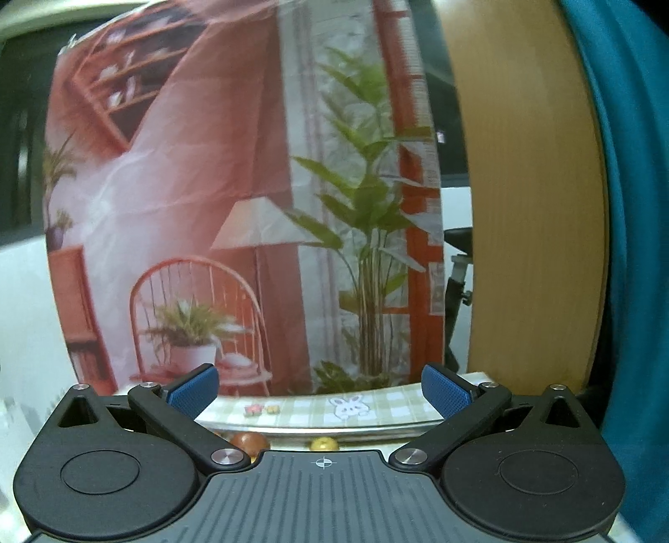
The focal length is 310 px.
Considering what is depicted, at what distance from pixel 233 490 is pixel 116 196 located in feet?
3.032

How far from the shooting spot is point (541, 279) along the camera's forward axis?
49.4cm

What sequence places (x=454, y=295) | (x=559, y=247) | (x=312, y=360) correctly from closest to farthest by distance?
(x=559, y=247), (x=312, y=360), (x=454, y=295)

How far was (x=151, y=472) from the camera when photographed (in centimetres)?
4.7

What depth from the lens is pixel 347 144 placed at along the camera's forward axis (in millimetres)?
717

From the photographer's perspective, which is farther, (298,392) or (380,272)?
(298,392)

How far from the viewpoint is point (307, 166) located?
726mm

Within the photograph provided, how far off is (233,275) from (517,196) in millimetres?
683

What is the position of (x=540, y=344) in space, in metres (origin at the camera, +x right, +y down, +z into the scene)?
(0.440, 0.104, 0.512)

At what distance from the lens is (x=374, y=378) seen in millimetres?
851

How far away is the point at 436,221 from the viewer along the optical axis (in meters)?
0.764

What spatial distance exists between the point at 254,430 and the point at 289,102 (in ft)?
2.451

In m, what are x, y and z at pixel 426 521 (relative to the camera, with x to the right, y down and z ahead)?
(0.017, 0.038, 0.040)

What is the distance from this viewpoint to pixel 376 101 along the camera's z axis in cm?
69.1

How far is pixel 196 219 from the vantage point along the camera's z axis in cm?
74.3

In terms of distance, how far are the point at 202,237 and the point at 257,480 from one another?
0.781m

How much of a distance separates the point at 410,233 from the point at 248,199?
41.5 centimetres

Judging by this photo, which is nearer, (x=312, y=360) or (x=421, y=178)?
(x=421, y=178)

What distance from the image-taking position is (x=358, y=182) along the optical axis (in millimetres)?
739

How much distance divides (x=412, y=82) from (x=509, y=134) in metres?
0.346

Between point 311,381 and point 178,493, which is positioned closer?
point 178,493

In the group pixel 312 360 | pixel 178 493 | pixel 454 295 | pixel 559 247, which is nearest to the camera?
pixel 178 493

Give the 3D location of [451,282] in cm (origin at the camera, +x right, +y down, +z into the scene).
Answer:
(45.2, -3.7, 102.1)
